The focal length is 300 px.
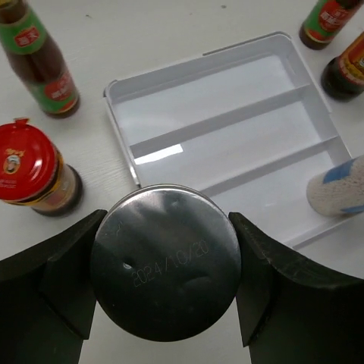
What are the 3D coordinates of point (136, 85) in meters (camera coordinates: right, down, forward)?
(-0.058, -0.123, 0.383)

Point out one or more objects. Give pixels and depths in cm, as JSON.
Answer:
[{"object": "red-lidded jar", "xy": [17, 167], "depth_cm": 23.7}, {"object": "slim dark bottle", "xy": [36, 64], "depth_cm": 28.7}, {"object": "white tray", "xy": [245, 144], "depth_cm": 40.5}, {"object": "silver-capped shaker", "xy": [165, 262], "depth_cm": 10.6}]

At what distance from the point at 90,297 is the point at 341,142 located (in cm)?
37.9

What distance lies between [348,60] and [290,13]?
14.4 centimetres

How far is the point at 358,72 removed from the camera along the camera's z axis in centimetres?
38.9

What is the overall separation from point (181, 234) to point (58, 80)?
0.283 meters

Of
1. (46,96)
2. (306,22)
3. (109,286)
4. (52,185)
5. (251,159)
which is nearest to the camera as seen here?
(109,286)

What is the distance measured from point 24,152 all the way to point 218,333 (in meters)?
0.289

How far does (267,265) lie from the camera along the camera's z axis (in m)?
0.082

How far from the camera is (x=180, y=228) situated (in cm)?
10.8

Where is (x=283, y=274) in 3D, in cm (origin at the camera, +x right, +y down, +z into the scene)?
(2.4, 2.2, 7.2)

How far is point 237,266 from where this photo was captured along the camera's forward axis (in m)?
0.109

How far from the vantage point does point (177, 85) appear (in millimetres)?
412

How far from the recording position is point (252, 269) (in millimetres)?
100

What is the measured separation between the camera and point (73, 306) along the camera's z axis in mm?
102

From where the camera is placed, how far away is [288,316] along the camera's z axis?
6.7 cm

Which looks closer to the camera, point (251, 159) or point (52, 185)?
point (52, 185)

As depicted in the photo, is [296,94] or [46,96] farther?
[296,94]
